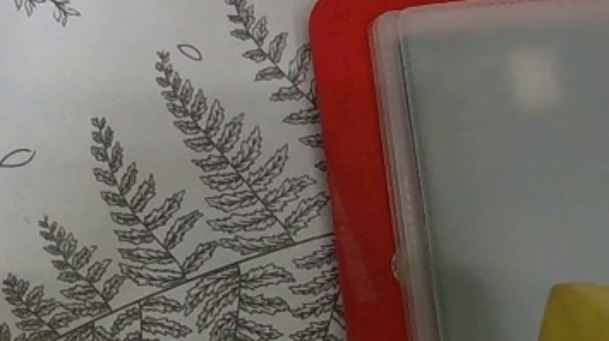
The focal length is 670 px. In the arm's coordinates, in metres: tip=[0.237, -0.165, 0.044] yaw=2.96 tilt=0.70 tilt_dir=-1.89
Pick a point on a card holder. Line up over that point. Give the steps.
Card holder: pixel (575, 134)
Spot straight below the gripper: (212, 304)
Gap right in the image ~ 0.075 m
Gap up in the image ~ 0.032 m
Image right, in the arm's axes = (cos(yaw), sin(yaw)) = (cos(2.96), sin(2.96)) = (-0.984, 0.181)
Image up, in the arm's axes = (-sin(yaw), cos(yaw)) = (-0.181, -0.984)
Move = gap right * image right + gap up * image up = 0.075 * (-0.984, 0.181) + 0.032 * (-0.181, -0.984) = (-0.080, -0.018) m
New position = tip + move = (0.237, -0.165) + (-0.080, -0.018) = (0.157, -0.183) m
Distance to move = sqrt((-0.080)**2 + (-0.018)**2) = 0.082 m
Lined up before moving (within 0.02 m)? 0.082 >= 0.02, so no
